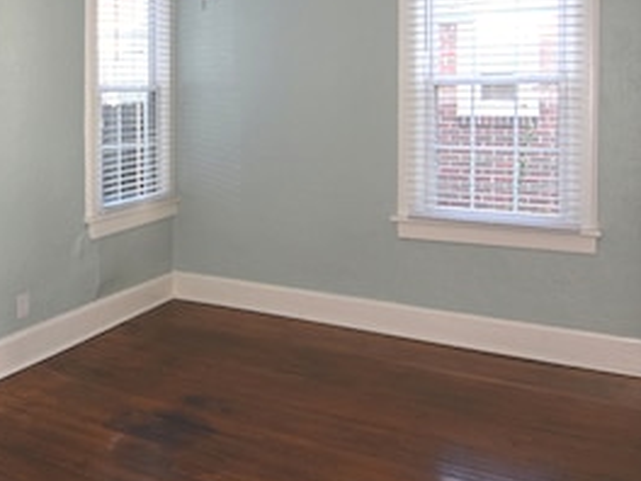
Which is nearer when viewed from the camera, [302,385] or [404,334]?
[302,385]

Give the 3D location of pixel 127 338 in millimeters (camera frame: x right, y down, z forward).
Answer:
(-1152, 587, 4346)

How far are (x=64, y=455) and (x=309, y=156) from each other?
8.04ft

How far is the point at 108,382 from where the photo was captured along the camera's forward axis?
3693mm

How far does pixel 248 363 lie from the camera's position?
4.10 meters

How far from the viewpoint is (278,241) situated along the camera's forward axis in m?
4.89

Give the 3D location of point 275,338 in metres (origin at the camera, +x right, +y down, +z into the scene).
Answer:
(-0.29, 0.57, 4.51)

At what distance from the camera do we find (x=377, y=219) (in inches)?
182

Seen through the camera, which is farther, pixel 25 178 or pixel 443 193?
pixel 443 193

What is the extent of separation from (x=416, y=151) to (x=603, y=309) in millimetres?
1220

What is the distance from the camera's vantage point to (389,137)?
452cm

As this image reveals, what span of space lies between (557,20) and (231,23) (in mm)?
1904

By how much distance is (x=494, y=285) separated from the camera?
4468 millimetres

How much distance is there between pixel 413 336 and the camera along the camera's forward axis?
4.65 m

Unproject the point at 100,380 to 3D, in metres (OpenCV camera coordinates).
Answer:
(-1.12, 0.71, 3.72)

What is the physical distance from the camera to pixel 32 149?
3.73 metres

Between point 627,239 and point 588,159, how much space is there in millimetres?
435

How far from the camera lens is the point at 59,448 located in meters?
3.00

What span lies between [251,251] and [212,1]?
1.70 metres

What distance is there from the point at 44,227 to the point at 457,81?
8.03 ft
